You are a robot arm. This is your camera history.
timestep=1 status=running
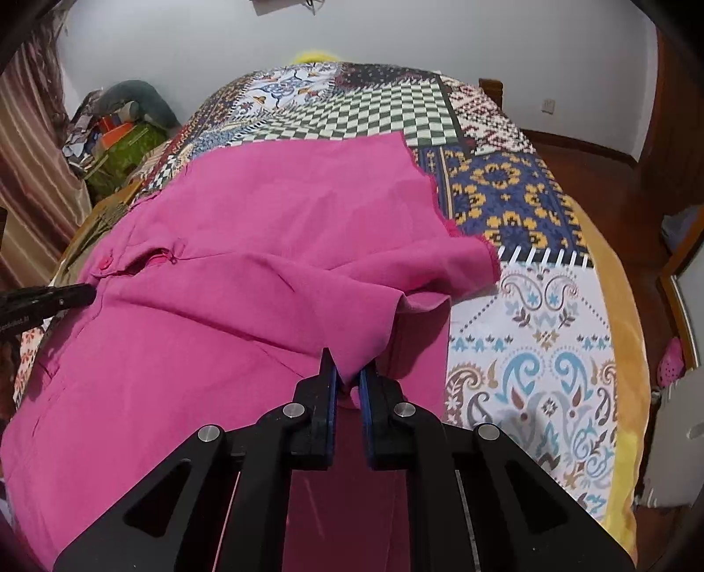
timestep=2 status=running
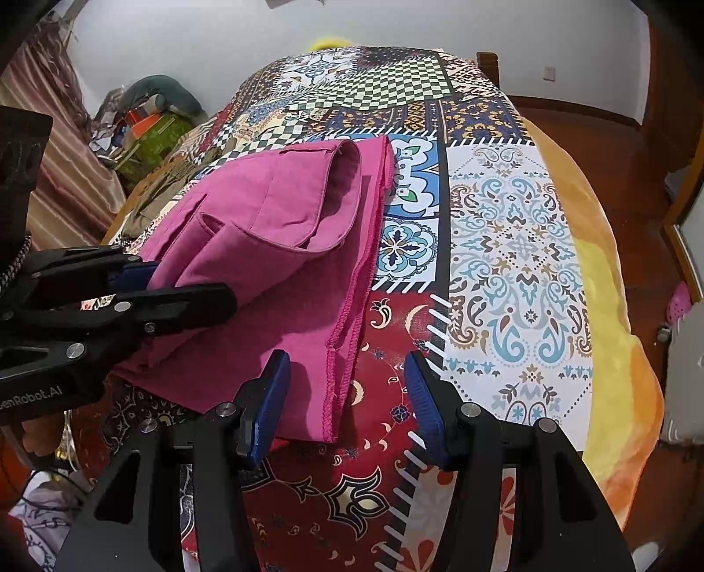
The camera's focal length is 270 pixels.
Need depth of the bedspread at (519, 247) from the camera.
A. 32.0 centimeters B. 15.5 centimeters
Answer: B
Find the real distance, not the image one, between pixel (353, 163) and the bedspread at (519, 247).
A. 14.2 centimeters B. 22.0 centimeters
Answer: A
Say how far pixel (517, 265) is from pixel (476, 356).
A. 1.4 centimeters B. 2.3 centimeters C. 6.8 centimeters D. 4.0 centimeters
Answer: C
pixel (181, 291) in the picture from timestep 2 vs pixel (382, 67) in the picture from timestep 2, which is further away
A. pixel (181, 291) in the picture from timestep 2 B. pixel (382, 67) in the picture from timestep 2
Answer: B
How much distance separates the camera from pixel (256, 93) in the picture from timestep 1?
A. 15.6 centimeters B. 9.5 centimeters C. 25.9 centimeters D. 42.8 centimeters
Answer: D
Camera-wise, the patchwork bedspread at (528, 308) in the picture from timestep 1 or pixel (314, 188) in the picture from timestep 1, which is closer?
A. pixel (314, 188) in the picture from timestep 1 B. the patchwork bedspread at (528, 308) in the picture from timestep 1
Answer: B
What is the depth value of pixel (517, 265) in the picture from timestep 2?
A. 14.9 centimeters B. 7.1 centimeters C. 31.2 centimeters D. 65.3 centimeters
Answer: A
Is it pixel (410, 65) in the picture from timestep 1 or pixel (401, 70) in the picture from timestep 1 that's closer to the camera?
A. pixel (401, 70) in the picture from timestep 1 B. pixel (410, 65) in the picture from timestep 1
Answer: A
